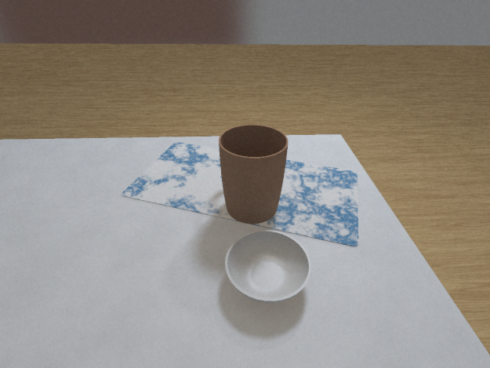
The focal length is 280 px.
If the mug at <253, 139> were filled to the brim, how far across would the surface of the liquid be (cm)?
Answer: 9 centimeters
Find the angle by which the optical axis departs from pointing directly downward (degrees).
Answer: 53 deg
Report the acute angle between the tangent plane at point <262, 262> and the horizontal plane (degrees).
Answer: 0 deg
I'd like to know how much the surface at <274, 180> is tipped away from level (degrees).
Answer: 88 deg
